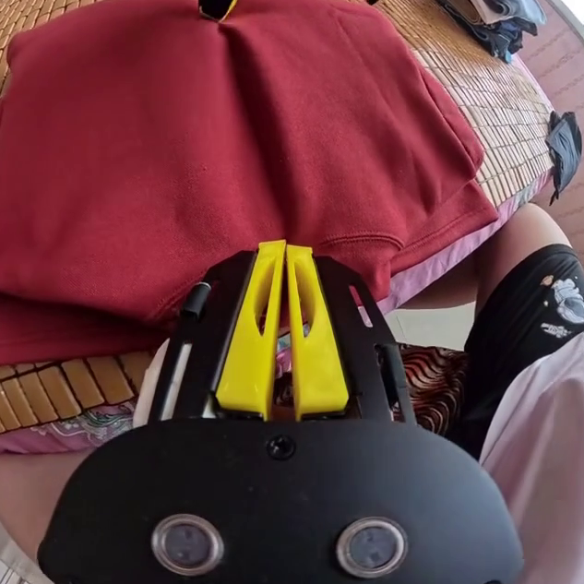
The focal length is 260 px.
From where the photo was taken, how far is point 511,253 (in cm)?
33.1

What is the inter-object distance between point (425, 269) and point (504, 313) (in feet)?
0.546

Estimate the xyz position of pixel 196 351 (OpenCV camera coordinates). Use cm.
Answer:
(-2.8, 1.8, 7.5)

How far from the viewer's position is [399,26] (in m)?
0.283

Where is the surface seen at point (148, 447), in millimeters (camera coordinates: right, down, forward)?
(-32, 37, 50)

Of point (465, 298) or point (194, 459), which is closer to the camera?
point (194, 459)

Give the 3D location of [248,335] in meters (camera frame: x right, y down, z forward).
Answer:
(-0.014, 0.014, 0.081)

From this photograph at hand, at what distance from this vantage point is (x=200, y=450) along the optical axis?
0.167 feet

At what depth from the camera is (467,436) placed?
0.788 feet

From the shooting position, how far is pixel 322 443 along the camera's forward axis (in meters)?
0.053

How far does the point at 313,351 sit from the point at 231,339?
2.5 centimetres

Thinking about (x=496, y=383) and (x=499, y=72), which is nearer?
(x=496, y=383)

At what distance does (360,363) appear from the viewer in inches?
2.96

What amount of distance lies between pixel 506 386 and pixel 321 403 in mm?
303

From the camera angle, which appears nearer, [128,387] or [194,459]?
[194,459]

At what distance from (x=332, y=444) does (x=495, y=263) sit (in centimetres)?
45.0

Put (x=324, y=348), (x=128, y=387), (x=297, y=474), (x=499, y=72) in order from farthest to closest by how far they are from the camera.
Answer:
(x=499, y=72) → (x=128, y=387) → (x=324, y=348) → (x=297, y=474)

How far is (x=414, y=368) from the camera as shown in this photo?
0.350 metres

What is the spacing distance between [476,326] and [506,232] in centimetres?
17.7

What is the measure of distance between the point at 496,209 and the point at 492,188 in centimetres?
3.3

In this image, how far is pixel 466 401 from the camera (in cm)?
28.0

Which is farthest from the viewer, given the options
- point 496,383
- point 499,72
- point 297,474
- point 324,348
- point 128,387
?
point 499,72

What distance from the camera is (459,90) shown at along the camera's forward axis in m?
0.302
